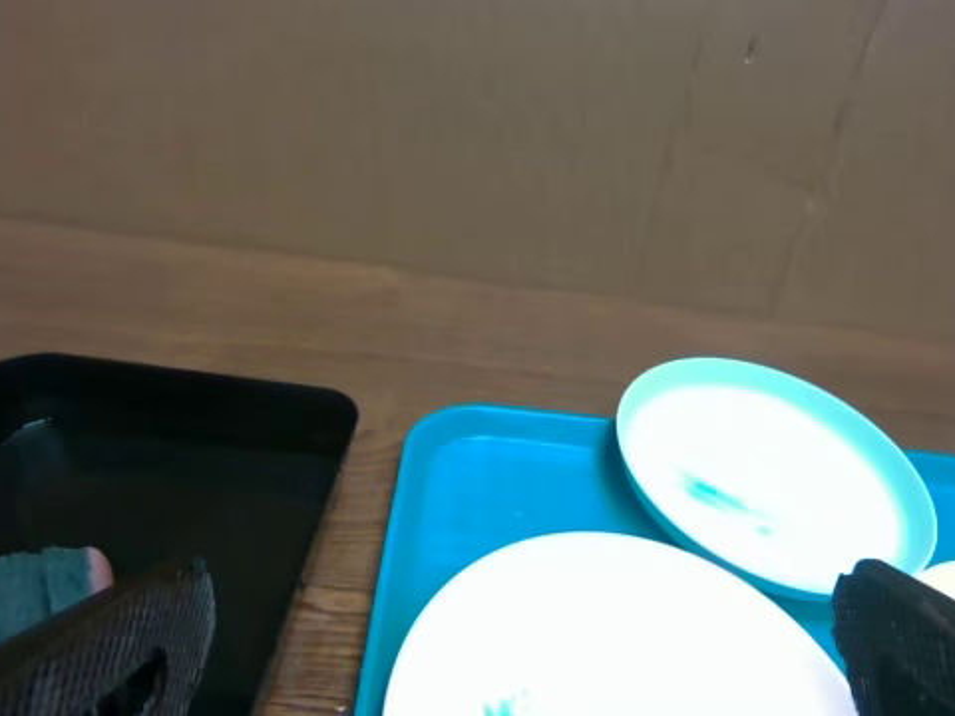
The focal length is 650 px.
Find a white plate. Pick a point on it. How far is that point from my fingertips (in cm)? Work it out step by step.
Where the fingertips would meet: at (521, 589), depth ≈ 9.5 cm
White plate: at (625, 637), depth ≈ 28.8 cm
Forward = object depth - fingertip depth = 28.8 - 9.5 = 19.3 cm
Right of the fingertips ≈ 4.5 cm
Down from the fingertips ≈ 9.0 cm
Total distance = √(forward² + right² + down²) = √(19.3² + 4.5² + 9.0²) = 21.8 cm
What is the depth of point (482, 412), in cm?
39.9
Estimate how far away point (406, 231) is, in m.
0.593
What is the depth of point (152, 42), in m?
0.509
